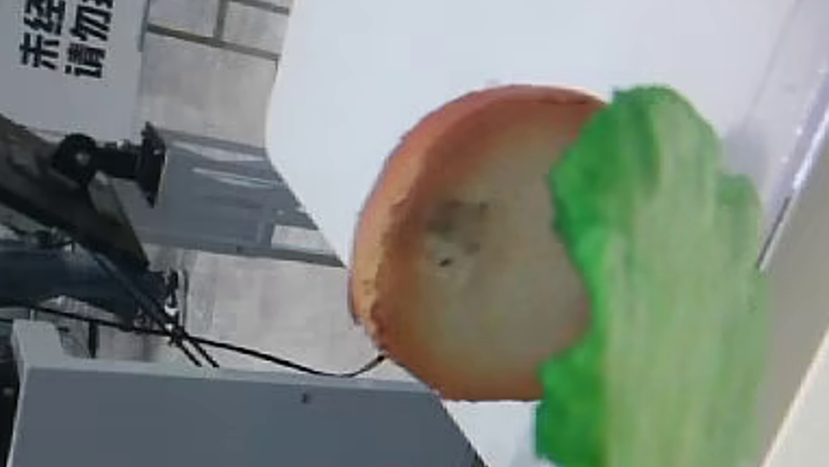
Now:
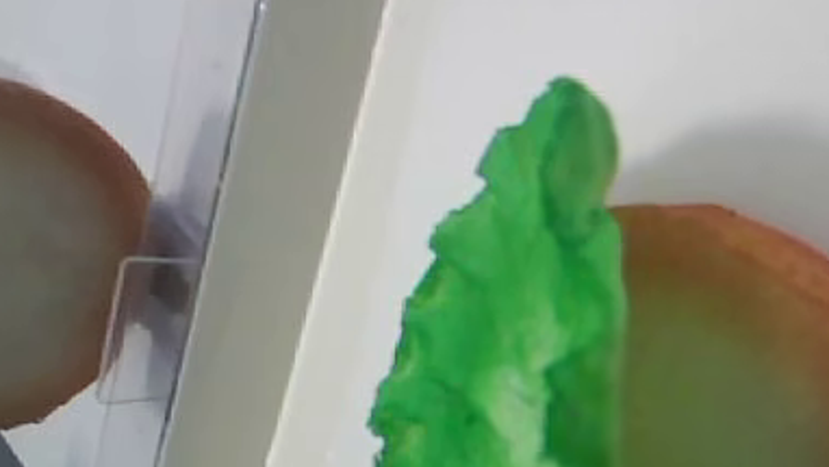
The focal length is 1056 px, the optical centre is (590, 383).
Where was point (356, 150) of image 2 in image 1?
out of view
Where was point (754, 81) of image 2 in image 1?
out of view
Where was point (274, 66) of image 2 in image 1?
out of view
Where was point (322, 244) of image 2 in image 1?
out of view
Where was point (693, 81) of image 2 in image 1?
out of view
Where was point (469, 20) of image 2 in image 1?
out of view
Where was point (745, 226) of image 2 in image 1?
out of view
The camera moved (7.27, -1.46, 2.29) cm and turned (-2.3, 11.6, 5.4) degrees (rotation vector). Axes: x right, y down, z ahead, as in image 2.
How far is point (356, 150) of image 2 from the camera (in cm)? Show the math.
In image 1: out of view, so can't triangulate
Estimated depth: about 24.5 cm
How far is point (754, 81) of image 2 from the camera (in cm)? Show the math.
In image 1: out of view, so can't triangulate
Estimated depth: about 17.3 cm
